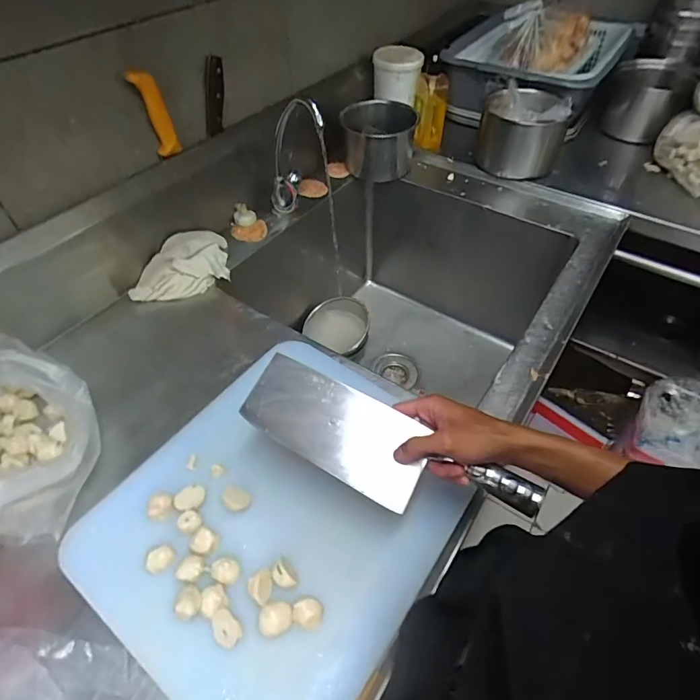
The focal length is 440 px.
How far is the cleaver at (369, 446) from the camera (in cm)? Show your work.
Edges: (262, 373), (535, 518)
Physical size ≈ 32.8 cm
Apparent size = √((535 - 262)² + (518 - 373)²) = 309 px
Distance from the camera = focal length · physical size / apparent size = 440 · 32.8 / 309 = 46.7 cm
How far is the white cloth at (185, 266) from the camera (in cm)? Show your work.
Edges: (128, 291), (230, 277)
Physical size ≈ 18.5 cm
Apparent size = √((230 - 128)² + (291 - 277)²) = 103 px
Distance from the camera = focal length · physical size / apparent size = 440 · 18.5 / 103 = 79.0 cm
